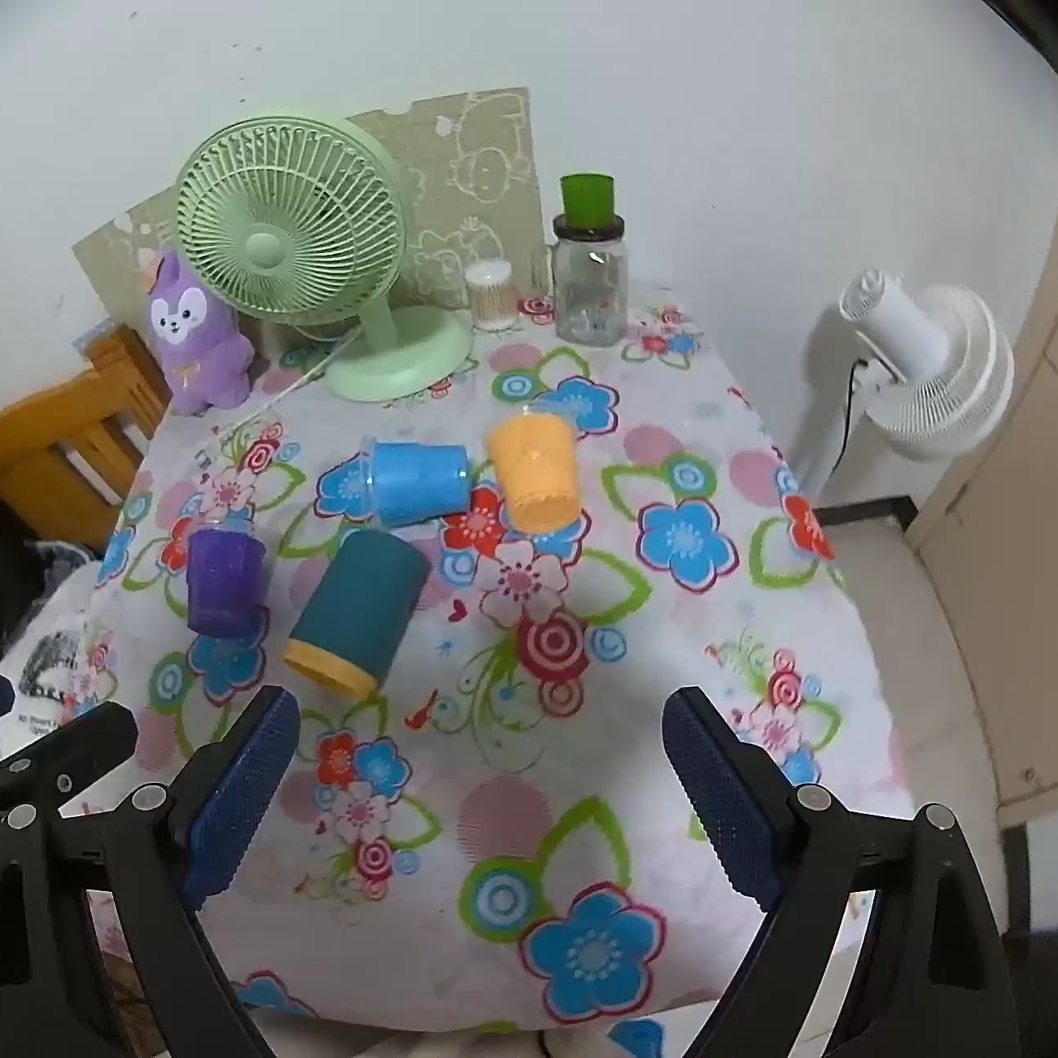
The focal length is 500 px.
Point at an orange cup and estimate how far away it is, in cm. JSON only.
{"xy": [537, 470], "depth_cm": 35.0}
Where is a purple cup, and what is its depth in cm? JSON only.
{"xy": [225, 583], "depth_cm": 34.8}
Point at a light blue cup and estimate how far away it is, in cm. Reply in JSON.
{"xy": [421, 483], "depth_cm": 36.7}
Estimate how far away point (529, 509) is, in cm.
35.4
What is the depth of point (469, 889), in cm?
25.6
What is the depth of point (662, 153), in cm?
42.3
